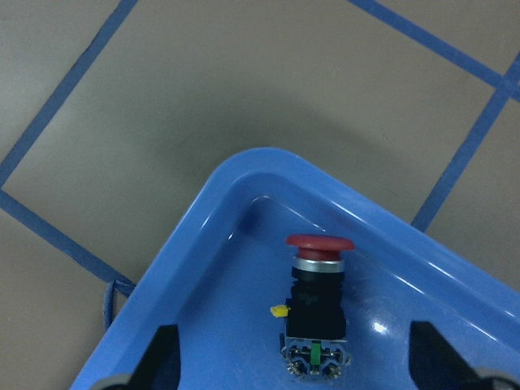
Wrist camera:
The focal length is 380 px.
gripper advance to level with the red cap:
4 centimeters.
pre-approach TCP alignment for the red cap:
Right by 2 centimeters, then up by 3 centimeters.
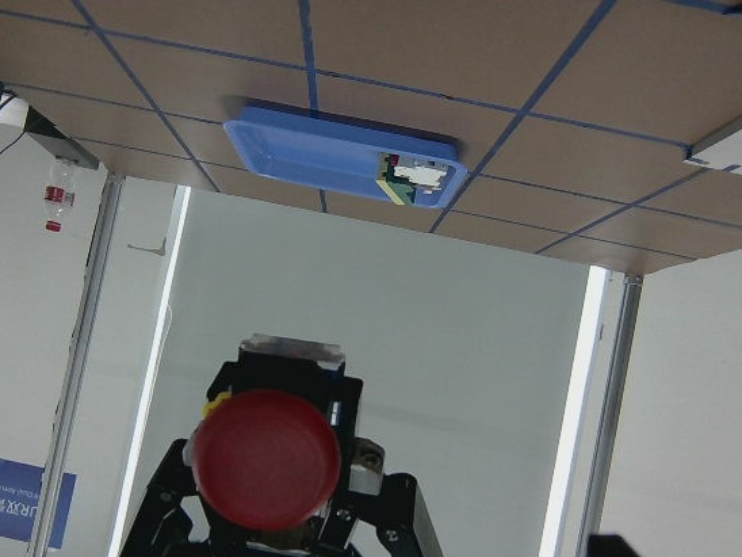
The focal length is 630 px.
pre-approach TCP alignment for the red cap at (266, 450):
Left by 3 centimeters, then up by 3 centimeters.
